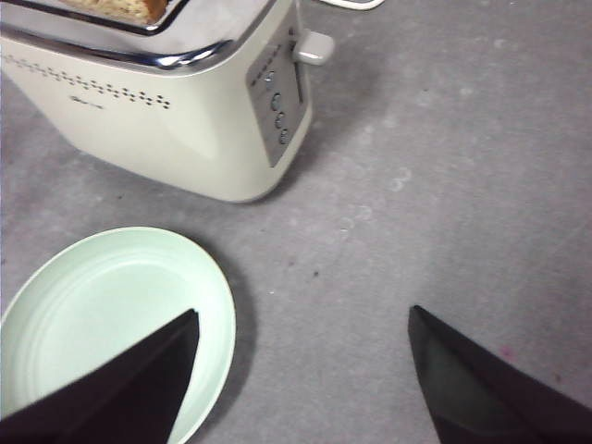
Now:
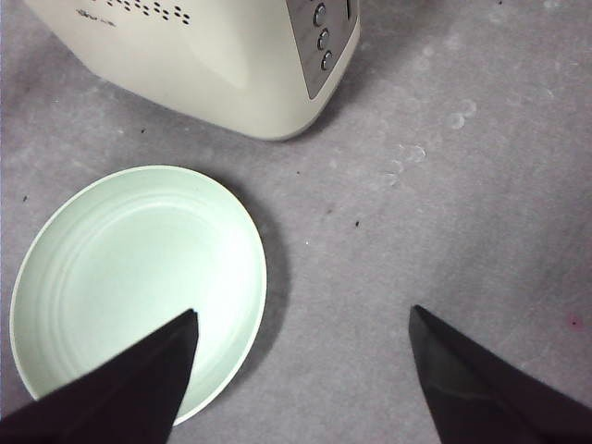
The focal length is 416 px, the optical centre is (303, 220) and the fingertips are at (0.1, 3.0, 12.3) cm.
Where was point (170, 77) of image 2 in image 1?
[149, 150]
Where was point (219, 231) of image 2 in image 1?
[191, 284]
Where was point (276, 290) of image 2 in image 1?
[244, 337]
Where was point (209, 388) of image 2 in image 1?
[182, 431]
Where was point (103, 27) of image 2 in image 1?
[90, 109]
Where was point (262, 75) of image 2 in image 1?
[230, 148]
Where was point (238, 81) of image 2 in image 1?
[208, 153]
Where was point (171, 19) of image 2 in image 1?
[153, 105]
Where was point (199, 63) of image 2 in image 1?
[175, 139]
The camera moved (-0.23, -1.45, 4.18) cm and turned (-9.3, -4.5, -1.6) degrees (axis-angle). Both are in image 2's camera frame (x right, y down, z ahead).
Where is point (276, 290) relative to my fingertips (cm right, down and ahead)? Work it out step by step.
Match in image 1: (244, 337)
Lens distortion: small
Without the rotation = (244, 337) rotated by (9.3, 4.5, 1.6) degrees = (276, 265)
Disparity in y = 265 - 290 = -25 px
Pixels from centre = 265 - 220 = 45 px
Depth = (focal length * move down - pixels from centre * move ahead) / disparity = (416 * (-1.45) - 45 * 4.18) / (-25) = (-603.2 - 188.1) / (-25) = -791.3 / (-25) = 31.7 cm
Right of the camera = (x - centre x) * depth / focal length = (276 - 303) * 31.7 / 416 = -2.1 cm
Down from the camera = (y - centre y) * depth / focal length = (290 - 220) * 31.7 / 416 = 5.3 cm
From the fingertips = (right, down, depth) - fingertips = (-2.1, 5.3, 31.7) - (0.1, 3.0, 12.3) = (-2.2, 2.3, 19.4) cm
Between the fingers? no
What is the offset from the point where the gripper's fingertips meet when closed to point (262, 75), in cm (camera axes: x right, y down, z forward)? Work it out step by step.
Match in image 1: (230, 148)
Lens distortion: small
Without the rotation = (230, 148) rotated by (9.3, 4.5, 1.6) degrees = (264, 75)
Disparity in x = 264 - 262 = 2 px, too small to triangulate
Estimated depth ~ 26.3 cm
Right of the camera = (x - centre x) * depth / focal length = (262 - 303) * 26.3 / 416 = -2.6 cm
Down from the camera = (y - centre y) * depth / focal length = (75 - 220) * 26.3 / 416 = -9.2 cm
From the fingertips = (right, down, depth) - fingertips = (-2.6, -9.2, 26.3) - (0.1, 3.0, 12.3) = (-2.7, -12.2, 14.0) cm
Between the fingers? no
